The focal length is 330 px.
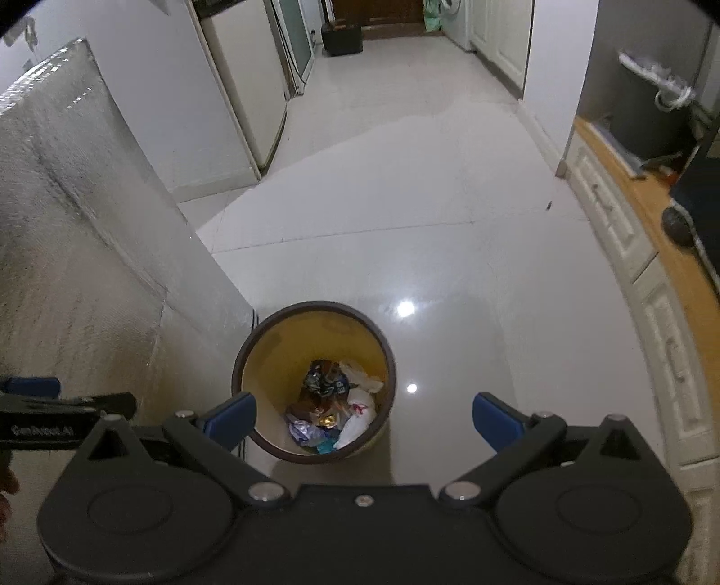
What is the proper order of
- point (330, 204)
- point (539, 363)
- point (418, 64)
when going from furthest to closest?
point (418, 64), point (330, 204), point (539, 363)

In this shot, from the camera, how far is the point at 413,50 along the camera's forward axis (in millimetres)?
1678

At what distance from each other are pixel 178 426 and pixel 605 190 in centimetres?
103.2

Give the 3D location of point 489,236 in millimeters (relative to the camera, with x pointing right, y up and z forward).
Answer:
(336, 212, 873)

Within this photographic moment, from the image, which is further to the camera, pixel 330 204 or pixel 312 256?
pixel 330 204

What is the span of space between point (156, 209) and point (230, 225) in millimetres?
621

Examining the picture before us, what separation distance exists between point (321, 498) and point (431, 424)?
25.83 inches

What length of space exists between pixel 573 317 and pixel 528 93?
3.125 ft

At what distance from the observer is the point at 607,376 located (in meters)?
0.648

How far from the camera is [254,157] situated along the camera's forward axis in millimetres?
1043

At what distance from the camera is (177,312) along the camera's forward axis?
0.468 meters

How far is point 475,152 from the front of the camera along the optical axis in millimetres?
1063

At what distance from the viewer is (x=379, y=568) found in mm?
38

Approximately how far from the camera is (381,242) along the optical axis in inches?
35.48

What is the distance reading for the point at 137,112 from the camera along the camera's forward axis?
0.743m

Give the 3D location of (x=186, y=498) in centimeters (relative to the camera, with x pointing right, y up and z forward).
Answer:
(-3.4, -3.4, 4.8)

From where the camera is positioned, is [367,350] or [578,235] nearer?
[367,350]

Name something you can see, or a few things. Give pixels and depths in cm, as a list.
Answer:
- bin (314, 383): 63.0 cm
